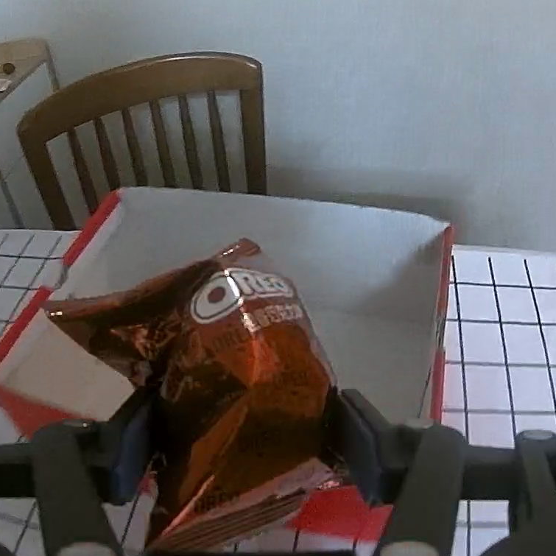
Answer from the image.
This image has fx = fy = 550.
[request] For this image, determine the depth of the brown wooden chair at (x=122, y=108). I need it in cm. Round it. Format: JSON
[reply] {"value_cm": 94}
